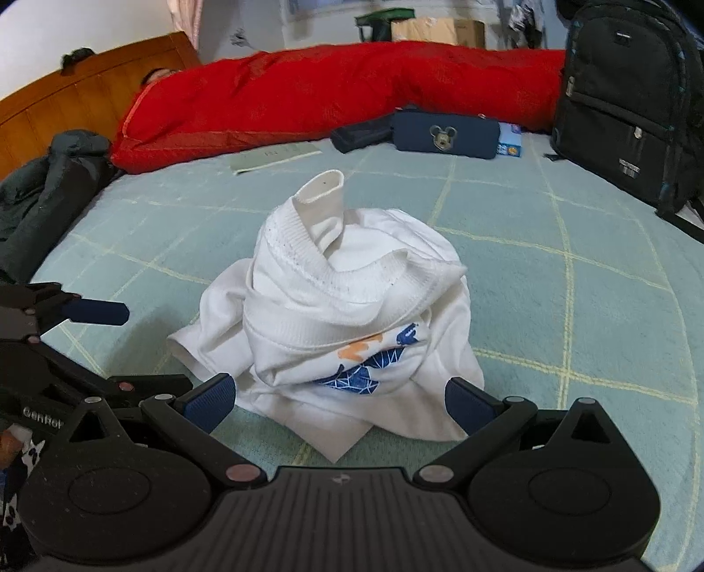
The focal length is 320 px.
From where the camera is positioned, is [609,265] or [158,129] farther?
[158,129]

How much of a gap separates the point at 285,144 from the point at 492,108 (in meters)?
0.48

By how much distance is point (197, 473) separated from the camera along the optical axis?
0.05 m

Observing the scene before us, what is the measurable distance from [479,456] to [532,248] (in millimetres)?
298

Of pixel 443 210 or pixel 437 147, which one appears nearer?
pixel 443 210

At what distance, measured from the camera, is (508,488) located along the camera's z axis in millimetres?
49

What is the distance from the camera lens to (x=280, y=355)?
15.6cm

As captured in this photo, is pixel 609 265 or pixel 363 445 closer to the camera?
pixel 363 445

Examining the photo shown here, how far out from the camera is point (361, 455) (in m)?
0.18

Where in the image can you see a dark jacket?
[44, 193]

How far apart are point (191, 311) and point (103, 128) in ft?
4.24

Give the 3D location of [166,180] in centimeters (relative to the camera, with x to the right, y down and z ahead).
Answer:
(-41.2, -28.8, 65.9)

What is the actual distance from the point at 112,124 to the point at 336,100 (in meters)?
1.05

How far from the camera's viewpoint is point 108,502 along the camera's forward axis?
0.04 metres

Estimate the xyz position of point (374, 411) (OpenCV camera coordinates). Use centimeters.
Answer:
(2.0, 6.4, 18.5)

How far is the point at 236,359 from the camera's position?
0.20m

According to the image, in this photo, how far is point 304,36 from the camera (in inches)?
77.70

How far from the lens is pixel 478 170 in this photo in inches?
17.95

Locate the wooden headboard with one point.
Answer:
[88, 88]
